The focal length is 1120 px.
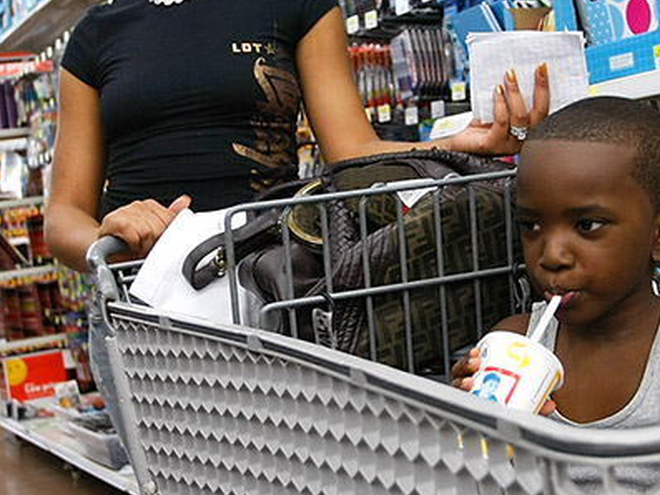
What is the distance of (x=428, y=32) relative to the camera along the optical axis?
133 inches

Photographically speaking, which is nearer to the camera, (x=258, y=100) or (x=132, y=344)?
(x=132, y=344)

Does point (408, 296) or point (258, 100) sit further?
point (258, 100)

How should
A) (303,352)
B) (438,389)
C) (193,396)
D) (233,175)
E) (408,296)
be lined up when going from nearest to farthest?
(438,389) → (303,352) → (193,396) → (408,296) → (233,175)

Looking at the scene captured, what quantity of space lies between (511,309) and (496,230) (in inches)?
4.4

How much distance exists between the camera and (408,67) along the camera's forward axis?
3.36 m

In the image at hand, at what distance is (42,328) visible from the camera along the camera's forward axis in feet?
23.9

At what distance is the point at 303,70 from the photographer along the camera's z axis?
1839 millimetres

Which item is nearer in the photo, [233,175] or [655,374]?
[655,374]

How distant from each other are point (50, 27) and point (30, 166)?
3.00ft

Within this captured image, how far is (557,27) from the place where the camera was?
6.81 feet

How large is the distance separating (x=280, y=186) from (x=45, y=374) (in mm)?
5029

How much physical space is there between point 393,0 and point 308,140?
0.58 metres

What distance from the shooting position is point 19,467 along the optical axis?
5.44 meters

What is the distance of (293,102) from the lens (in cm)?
183

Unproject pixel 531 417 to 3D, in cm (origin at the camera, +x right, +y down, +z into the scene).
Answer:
(12, 10, 68)

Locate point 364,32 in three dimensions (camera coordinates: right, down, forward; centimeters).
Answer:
(11, -71, 370)

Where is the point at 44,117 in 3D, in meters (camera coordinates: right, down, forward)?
(-1.66, -0.76, 6.50)

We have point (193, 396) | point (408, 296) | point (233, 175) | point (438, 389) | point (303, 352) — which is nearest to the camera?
point (438, 389)

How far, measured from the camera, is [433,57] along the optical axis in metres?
3.37

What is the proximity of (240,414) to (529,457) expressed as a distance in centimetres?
43

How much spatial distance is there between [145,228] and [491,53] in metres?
0.52

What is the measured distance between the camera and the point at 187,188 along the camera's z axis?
5.69 feet
